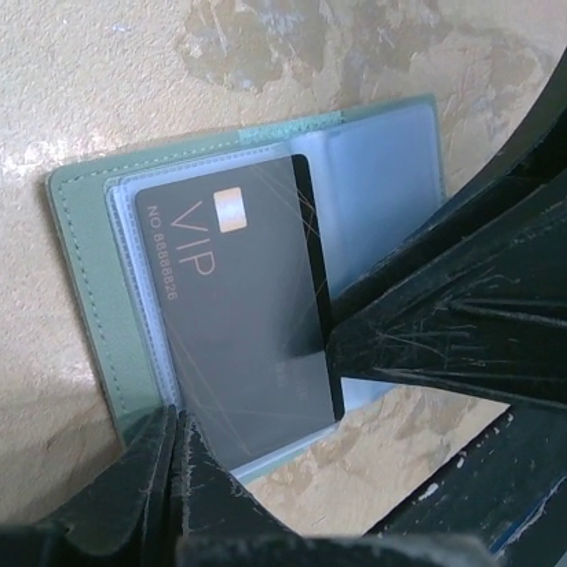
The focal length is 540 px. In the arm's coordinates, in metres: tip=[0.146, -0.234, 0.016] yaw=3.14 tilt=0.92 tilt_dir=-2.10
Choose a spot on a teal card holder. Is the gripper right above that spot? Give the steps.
Teal card holder: pixel (80, 275)
Where the gripper would land: (166, 419)
Error right in the picture: about -0.026 m
Error up in the picture: about 0.040 m
Picture right, in the arm's axes = (cos(yaw), sin(yaw)) = (cos(3.14), sin(3.14)) = (-1.000, 0.002)
Picture up, in the arm's axes = (-sin(yaw), cos(yaw)) = (-0.002, -1.000)
Move = error right * picture right + error up * picture up = -0.026 * (-1.000, 0.002) + 0.040 * (-0.002, -1.000) = (0.026, -0.040) m
New position = tip + move = (0.146, -0.234) + (0.026, -0.040) = (0.172, -0.274) m
Distance to move = sqrt(0.026^2 + (-0.040)^2) = 0.048 m
Lined up (within 0.02 m)? 0.048 >= 0.02, so no
